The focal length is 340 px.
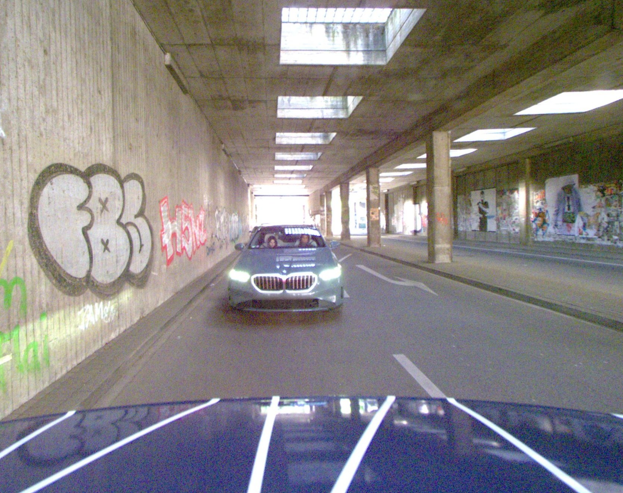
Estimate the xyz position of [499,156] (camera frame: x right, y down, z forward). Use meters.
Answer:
(10.09, -4.98, 19.57)

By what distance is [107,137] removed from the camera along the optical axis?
4151 millimetres

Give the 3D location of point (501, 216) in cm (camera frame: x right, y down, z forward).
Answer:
(1097, -182, 2124)

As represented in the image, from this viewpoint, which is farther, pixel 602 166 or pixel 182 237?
pixel 602 166

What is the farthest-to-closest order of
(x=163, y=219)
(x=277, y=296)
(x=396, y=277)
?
(x=396, y=277) → (x=163, y=219) → (x=277, y=296)

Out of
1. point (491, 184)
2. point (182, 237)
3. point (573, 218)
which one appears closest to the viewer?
point (182, 237)

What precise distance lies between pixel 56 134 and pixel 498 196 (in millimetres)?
22905

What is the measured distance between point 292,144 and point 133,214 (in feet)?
34.8

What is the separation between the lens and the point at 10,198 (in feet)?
8.22

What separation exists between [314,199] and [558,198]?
25.7 m

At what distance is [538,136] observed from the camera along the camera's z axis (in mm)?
14990

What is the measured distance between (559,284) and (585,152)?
33.3 feet

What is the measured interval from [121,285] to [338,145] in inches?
463

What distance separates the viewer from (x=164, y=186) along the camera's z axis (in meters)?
6.38

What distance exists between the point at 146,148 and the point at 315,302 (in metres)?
3.80

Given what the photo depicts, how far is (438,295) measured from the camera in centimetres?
773

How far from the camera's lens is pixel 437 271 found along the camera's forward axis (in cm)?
1023

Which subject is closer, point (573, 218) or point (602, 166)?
point (602, 166)

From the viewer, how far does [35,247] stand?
111 inches

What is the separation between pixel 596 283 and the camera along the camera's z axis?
8.89 m

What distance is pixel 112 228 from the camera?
4.23 meters

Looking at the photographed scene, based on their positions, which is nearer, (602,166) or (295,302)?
(295,302)

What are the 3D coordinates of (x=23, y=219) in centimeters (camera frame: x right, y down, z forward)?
(-249, -23, 266)
